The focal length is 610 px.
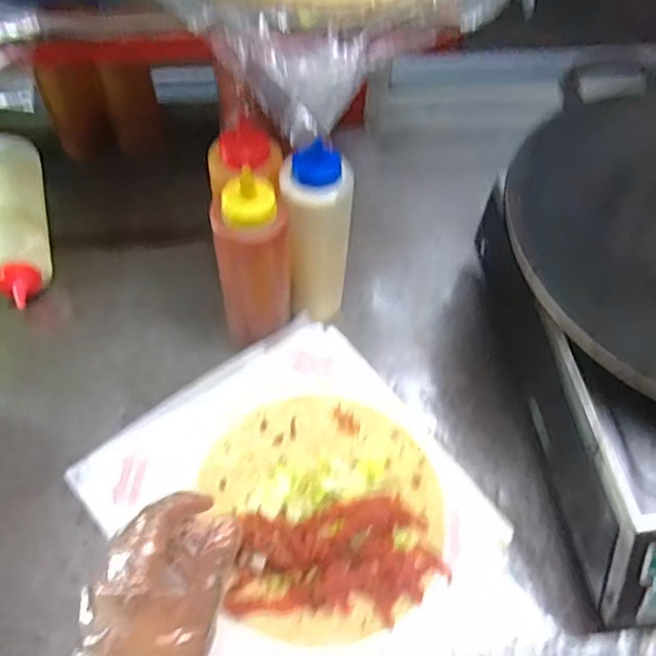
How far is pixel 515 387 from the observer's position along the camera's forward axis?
0.591 m

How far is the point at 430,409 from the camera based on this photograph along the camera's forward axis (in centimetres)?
57.1

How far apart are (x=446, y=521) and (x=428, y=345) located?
17.8 centimetres

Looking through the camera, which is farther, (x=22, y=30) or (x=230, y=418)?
(x=230, y=418)

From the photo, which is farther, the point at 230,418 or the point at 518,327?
the point at 518,327

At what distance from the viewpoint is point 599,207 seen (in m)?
0.500

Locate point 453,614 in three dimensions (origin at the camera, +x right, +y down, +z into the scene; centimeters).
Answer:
(9.6, 22.0, 47.0)

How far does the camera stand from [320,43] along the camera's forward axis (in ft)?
1.247

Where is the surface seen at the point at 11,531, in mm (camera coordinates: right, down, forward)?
(-253, 163, 489)

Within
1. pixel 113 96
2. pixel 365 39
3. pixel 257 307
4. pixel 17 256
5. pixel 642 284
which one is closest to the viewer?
pixel 365 39

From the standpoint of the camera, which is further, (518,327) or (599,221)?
(518,327)

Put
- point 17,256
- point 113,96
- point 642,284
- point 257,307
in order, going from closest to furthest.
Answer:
point 642,284
point 257,307
point 17,256
point 113,96

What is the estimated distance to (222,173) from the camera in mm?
494

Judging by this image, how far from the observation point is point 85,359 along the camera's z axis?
581 mm

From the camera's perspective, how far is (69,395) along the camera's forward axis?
1.823ft

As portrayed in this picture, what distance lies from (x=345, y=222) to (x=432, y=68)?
36.9 centimetres

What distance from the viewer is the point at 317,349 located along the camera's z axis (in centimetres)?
57.8

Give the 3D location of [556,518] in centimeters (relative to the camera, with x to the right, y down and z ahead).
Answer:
(19.2, 15.9, 51.4)

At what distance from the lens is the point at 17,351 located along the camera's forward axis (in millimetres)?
587

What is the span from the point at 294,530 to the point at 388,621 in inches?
3.82

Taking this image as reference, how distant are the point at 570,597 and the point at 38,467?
0.447 meters

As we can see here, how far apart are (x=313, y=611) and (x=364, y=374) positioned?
8.32 inches

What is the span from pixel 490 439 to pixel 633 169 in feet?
0.853
